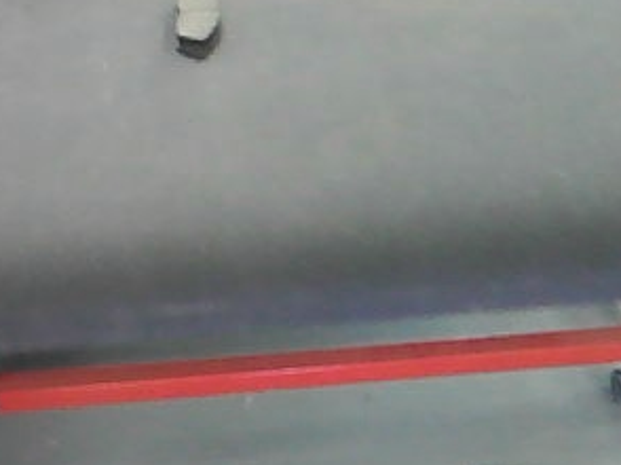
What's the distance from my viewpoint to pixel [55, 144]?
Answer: 682 mm
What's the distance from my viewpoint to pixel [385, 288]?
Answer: 630 mm
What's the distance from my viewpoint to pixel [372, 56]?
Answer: 790 mm
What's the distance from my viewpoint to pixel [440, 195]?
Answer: 646 mm
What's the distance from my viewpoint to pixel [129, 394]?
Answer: 1367 mm
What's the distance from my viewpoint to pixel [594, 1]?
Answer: 867 mm
